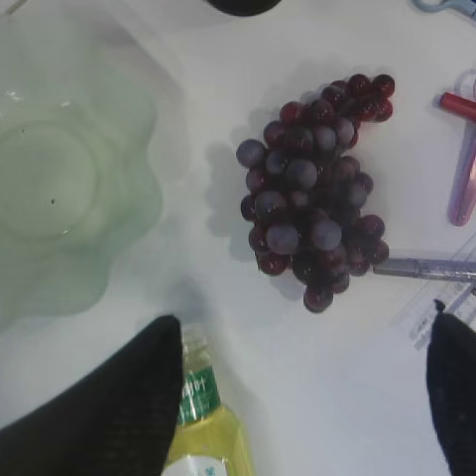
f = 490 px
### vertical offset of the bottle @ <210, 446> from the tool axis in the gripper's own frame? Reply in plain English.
Shift 0.170 metres down.

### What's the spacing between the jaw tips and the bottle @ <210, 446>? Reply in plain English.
0.224 metres.

